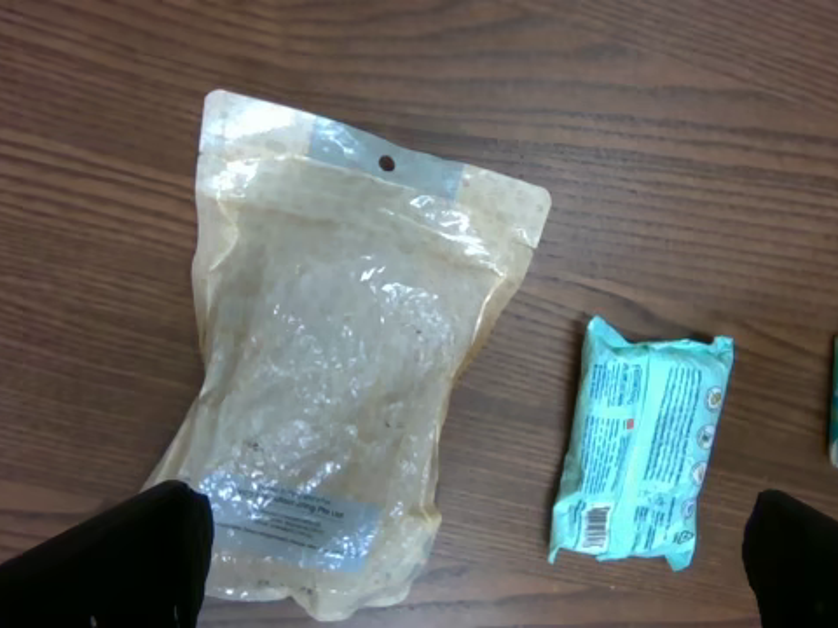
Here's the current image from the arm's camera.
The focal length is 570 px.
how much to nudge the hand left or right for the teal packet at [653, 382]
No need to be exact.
right by 9 centimeters
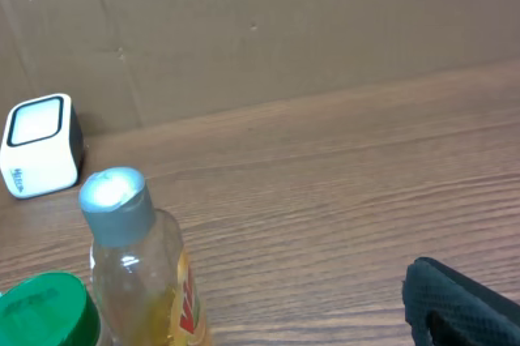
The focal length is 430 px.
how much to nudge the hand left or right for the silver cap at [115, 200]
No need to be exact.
left by 4 centimeters
